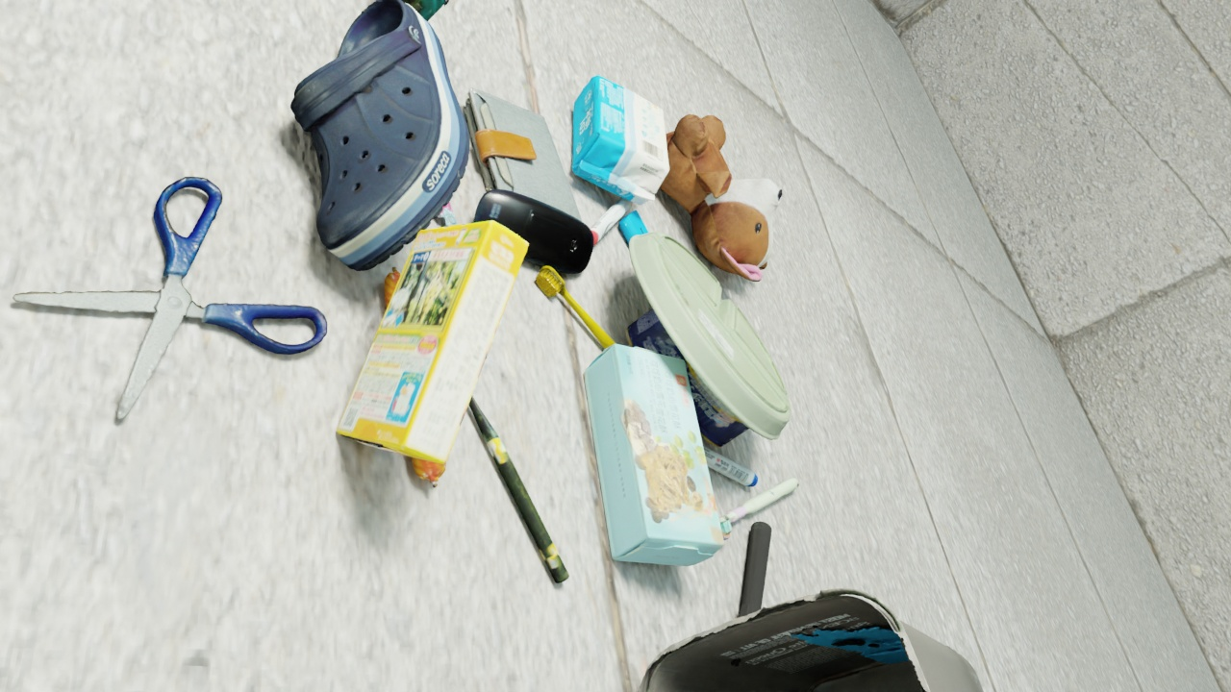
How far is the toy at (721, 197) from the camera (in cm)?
101.9
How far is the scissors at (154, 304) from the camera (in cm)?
49.4
